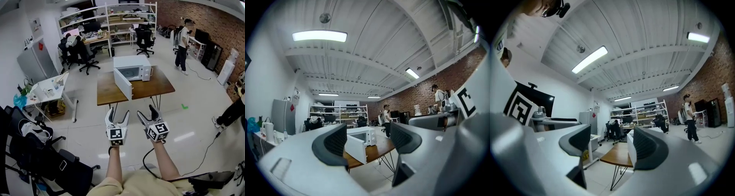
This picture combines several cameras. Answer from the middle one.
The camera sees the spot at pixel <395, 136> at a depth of 3 in.
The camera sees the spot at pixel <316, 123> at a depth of 57 in.
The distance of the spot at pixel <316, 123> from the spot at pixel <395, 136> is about 94 in.
